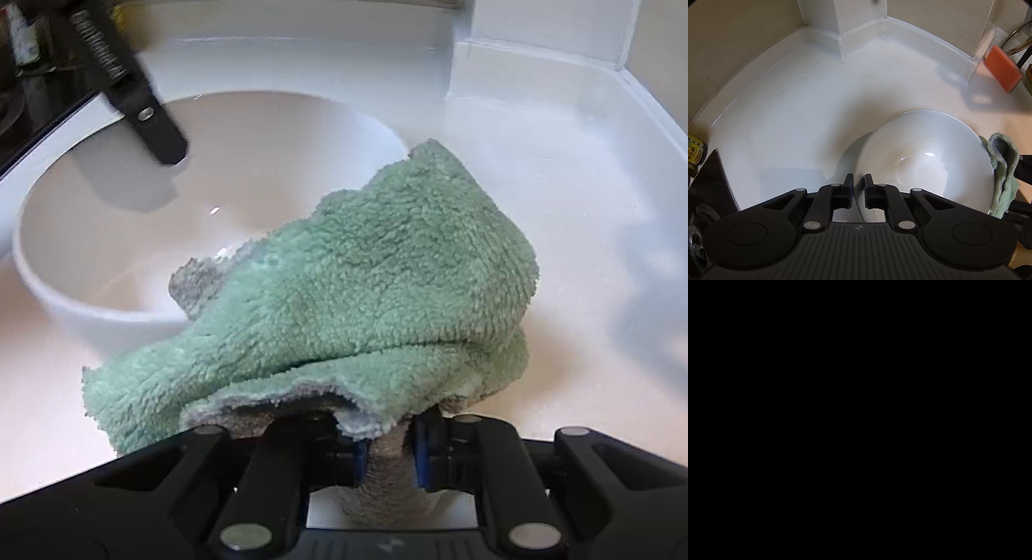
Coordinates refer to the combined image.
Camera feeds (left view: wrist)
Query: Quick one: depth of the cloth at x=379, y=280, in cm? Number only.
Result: 11.5
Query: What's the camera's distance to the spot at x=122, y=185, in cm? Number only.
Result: 20.8
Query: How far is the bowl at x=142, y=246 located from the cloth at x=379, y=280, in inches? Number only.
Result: 5.9
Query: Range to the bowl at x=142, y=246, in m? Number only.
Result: 0.220
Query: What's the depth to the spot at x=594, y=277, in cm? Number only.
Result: 23.2
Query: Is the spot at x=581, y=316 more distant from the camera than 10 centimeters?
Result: yes
